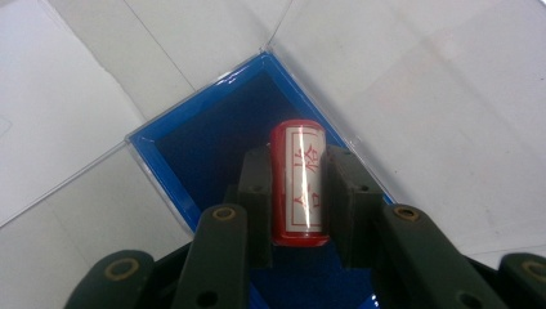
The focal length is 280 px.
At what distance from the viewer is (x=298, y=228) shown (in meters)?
0.085

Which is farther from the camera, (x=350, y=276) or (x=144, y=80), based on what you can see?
(x=144, y=80)

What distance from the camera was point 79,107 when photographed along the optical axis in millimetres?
146

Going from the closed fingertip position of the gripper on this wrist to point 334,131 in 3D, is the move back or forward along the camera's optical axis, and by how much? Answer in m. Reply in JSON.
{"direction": "forward", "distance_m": 0.027}

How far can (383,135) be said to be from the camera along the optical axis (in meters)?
0.160

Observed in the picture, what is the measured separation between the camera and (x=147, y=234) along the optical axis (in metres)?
0.136

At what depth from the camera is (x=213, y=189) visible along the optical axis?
12.9cm

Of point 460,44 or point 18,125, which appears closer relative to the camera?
point 18,125

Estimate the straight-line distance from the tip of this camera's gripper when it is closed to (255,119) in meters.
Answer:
0.039

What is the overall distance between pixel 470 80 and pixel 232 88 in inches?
5.83

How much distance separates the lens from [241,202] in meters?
0.076

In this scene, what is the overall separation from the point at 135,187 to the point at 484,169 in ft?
0.634

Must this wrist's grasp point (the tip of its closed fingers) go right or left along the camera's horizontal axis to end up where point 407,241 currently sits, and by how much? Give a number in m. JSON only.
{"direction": "right", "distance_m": 0.020}

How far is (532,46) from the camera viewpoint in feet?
0.603

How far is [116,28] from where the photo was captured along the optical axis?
160mm

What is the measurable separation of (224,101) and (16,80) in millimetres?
112

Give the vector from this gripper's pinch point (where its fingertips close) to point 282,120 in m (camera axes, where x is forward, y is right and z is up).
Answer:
(0.028, -0.004, 0.023)

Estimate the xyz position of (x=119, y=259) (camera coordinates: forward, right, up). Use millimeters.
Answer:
(60, -33, -23)

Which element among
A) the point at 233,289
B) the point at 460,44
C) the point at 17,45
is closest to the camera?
the point at 233,289

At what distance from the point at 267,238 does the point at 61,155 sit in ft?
0.410

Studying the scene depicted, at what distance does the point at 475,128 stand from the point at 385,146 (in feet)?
0.194

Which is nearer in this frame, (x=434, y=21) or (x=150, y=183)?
(x=150, y=183)

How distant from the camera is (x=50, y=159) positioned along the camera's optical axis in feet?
0.456

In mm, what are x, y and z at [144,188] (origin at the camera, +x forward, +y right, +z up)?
(141, -64, -17)

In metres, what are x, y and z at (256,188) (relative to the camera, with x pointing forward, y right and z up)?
(0.078, -0.004, -0.010)

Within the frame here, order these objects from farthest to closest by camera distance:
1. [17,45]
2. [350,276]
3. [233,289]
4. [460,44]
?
[460,44] > [17,45] > [350,276] > [233,289]

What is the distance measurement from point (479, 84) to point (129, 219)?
0.217 metres
